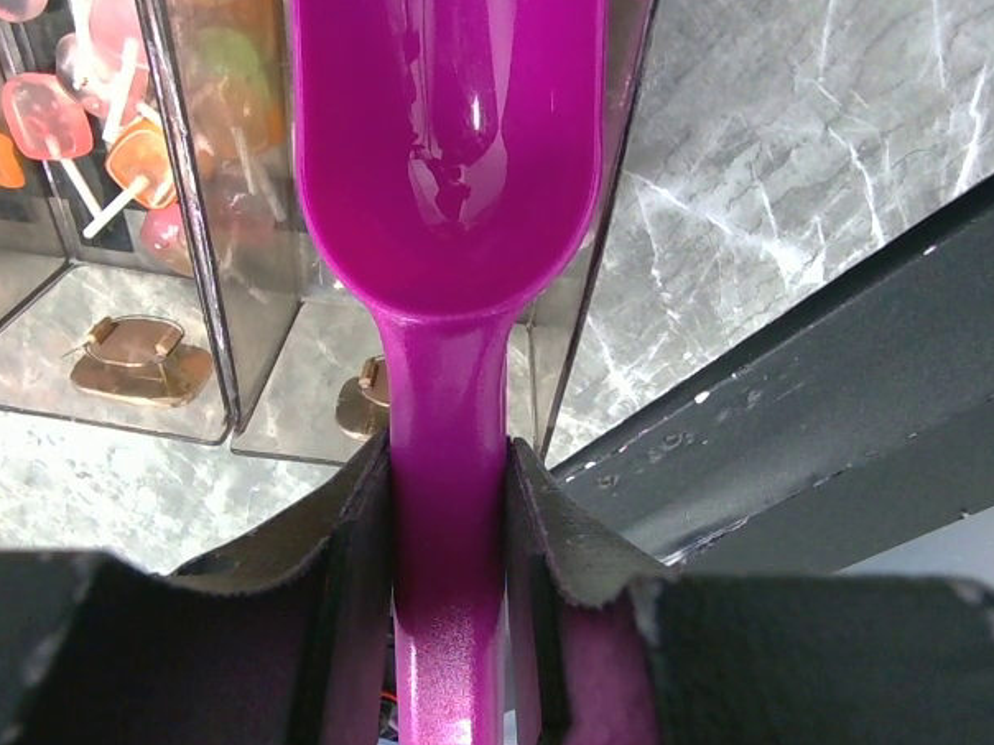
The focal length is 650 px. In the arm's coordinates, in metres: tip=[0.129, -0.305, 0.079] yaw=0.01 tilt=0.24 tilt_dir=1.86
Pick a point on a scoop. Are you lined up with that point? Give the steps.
Scoop: pixel (441, 153)
Spot straight below the gripper: (456, 447)
Gap right in the image ≈ 0.000 m
Gap up in the image ≈ 0.067 m
Image right, in the arm's axes = (cos(yaw), sin(yaw)) = (cos(0.01), sin(0.01)) = (1.000, 0.010)
Image up, in the arm's axes = (-sin(yaw), cos(yaw)) = (-0.010, 1.000)
Move = gap right * image right + gap up * image up = 0.000 * (1.000, 0.010) + 0.067 * (-0.010, 1.000) = (-0.001, 0.067) m
New position = tip + move = (0.129, -0.305) + (-0.001, 0.067) = (0.128, -0.238) m
Distance to move = sqrt((-0.001)^2 + 0.067^2) = 0.067 m
Lined up (within 0.02 m)? 0.067 >= 0.02, so no
